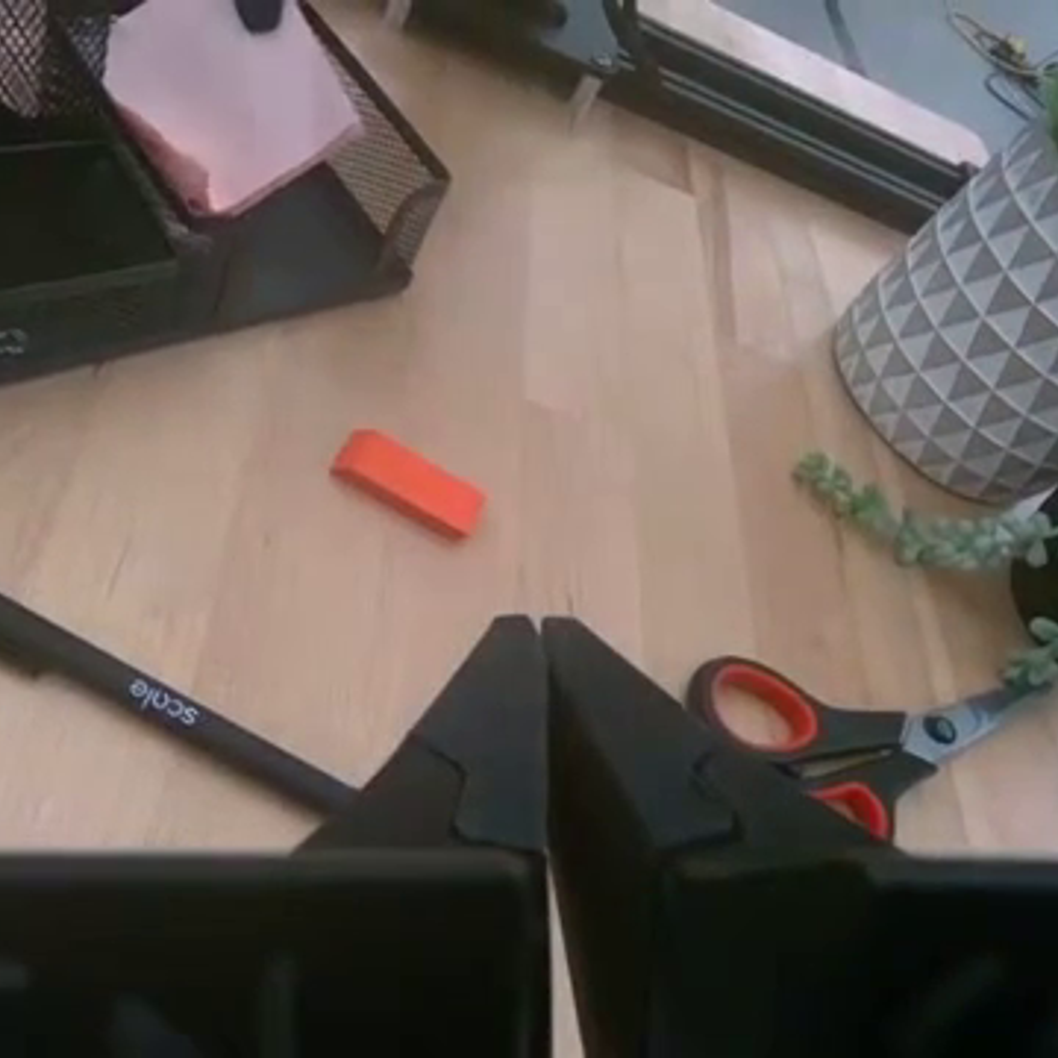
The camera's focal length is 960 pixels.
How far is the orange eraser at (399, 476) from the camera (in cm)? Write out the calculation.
True size ≈ 4.9 cm
Endpoints: (345, 446), (476, 519)
Size in the image = √((476 − 345)² + (519 − 446)²) = 150 px
Distance from the camera = focal length × true size ÷ size in the image = 960 × 4.9 ÷ 150 = 31.4 cm
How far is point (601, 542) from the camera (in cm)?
33.9
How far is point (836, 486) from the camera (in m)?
0.395
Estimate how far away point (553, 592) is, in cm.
31.9
